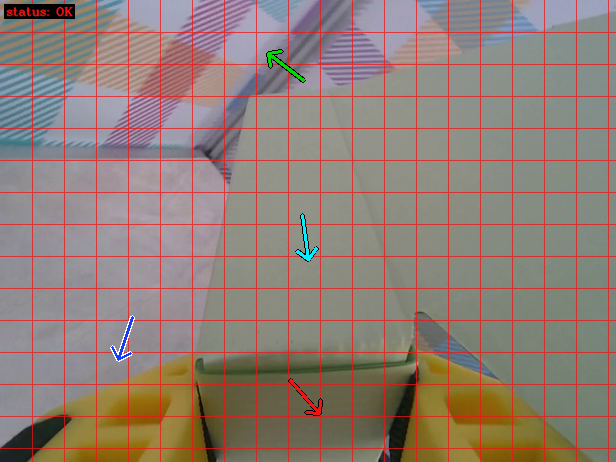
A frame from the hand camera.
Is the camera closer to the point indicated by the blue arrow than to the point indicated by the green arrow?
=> yes
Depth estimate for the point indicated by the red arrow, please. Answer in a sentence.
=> Along the camera's viewing axis, the point indicated by the red arrow is 0.074 metres out.
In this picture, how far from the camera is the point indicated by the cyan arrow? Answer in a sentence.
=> From the lens, the point indicated by the cyan arrow is about 0.083 metres away.
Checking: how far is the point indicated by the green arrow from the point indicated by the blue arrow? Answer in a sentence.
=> The Euclidean distance from the point indicated by the green arrow to the point indicated by the blue arrow measures 0.522 metres.
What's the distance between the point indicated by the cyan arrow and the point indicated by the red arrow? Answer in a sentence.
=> The point indicated by the cyan arrow and the point indicated by the red arrow are 0.031 metres apart.
